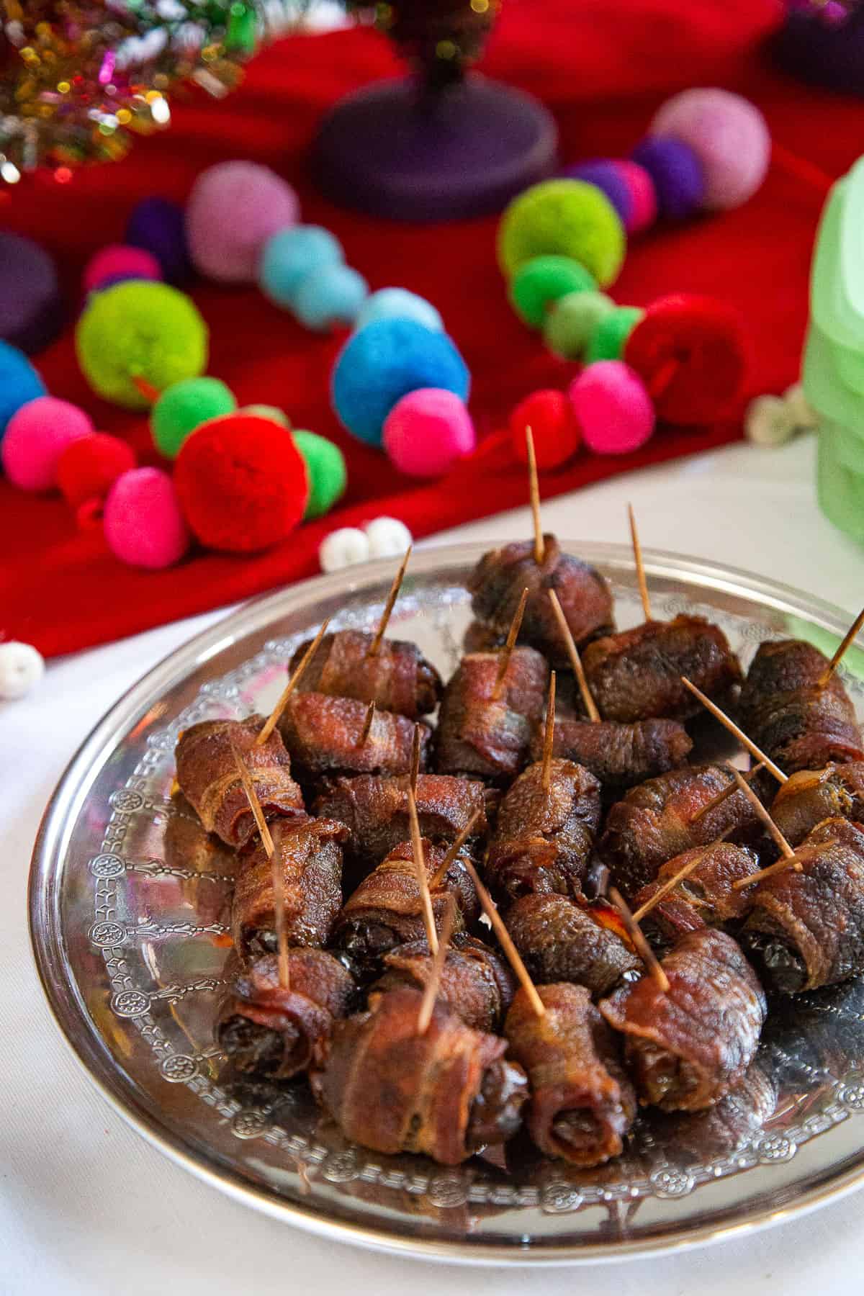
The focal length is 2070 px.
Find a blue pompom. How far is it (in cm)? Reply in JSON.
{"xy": [392, 372], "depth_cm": 59.3}
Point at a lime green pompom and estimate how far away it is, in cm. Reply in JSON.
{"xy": [140, 341], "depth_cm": 61.9}
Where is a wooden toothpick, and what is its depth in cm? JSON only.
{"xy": [275, 867], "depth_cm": 42.2}
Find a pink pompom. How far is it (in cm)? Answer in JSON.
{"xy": [721, 142], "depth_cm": 70.0}
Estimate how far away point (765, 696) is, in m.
0.492
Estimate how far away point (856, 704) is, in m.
0.496
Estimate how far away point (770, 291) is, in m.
0.680
